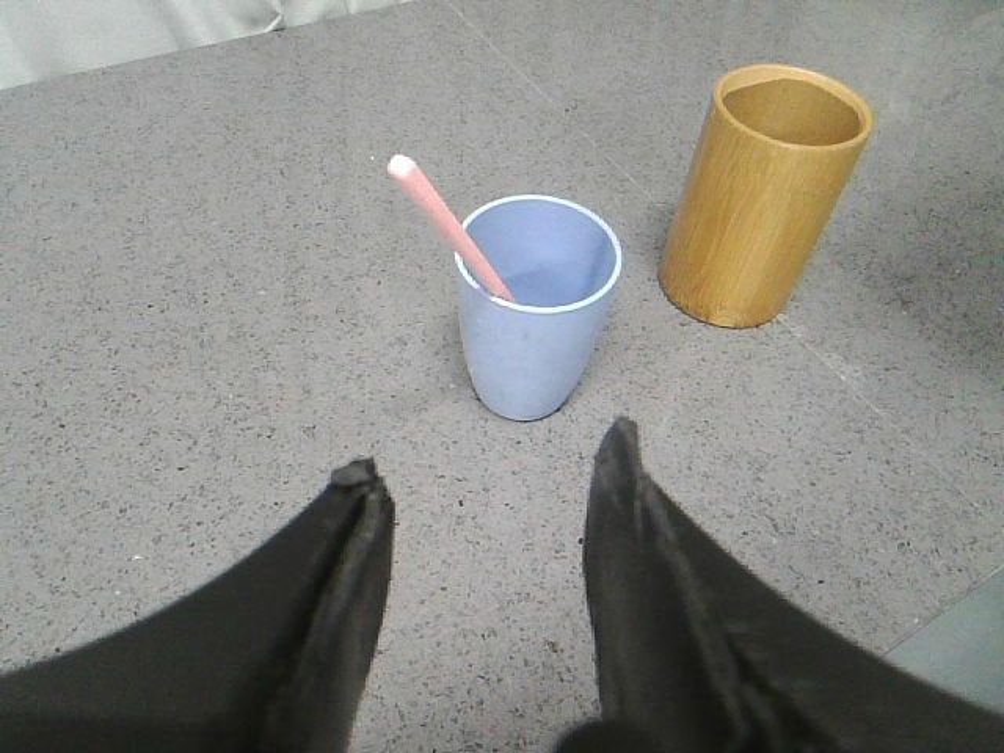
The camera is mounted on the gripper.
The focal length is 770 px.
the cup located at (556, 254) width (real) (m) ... 0.070
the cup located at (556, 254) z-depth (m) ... 0.403
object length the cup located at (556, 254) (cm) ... 11.8
